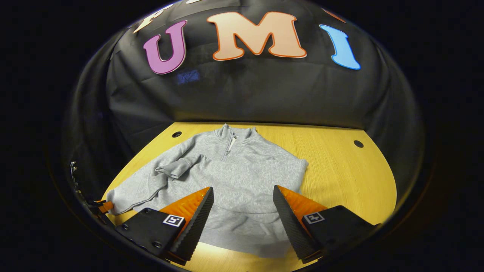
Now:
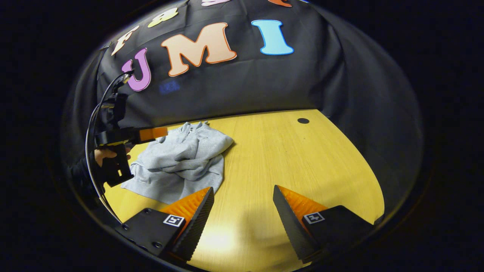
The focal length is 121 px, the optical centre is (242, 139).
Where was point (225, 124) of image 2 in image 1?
[278, 135]
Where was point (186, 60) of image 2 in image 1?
[242, 43]
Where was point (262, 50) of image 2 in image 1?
[333, 57]
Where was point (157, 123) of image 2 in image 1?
[180, 118]
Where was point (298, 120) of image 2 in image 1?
[354, 142]
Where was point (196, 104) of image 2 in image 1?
[243, 102]
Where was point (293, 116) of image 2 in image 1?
[348, 136]
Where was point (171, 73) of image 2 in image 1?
[216, 56]
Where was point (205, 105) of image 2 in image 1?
[255, 106]
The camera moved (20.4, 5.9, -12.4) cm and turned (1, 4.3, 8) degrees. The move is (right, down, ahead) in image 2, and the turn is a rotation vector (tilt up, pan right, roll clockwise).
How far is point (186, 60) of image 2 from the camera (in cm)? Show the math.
Match in image 1: (242, 43)
Lens distortion: too large to triangulate
Depth ~ 45.7 cm
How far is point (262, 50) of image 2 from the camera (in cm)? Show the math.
Match in image 1: (333, 57)
Lens distortion: too large to triangulate
Depth ~ 43.6 cm
